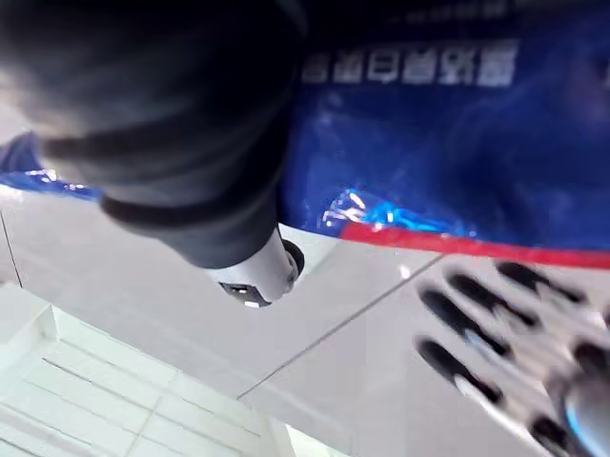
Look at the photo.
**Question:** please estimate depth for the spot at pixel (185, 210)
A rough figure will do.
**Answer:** 82 millimeters.

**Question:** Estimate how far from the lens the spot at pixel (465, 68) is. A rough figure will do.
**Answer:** 83 millimeters.

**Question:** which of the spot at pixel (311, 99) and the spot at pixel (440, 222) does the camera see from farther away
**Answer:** The spot at pixel (440, 222).

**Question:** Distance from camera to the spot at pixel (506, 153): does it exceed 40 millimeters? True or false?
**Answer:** True.

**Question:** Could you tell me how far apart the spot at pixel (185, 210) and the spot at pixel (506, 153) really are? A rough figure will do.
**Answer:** 98 millimeters.

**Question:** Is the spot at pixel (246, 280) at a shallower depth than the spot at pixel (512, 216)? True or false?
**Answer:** False.

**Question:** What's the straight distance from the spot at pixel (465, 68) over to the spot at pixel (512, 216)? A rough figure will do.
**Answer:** 49 millimeters.

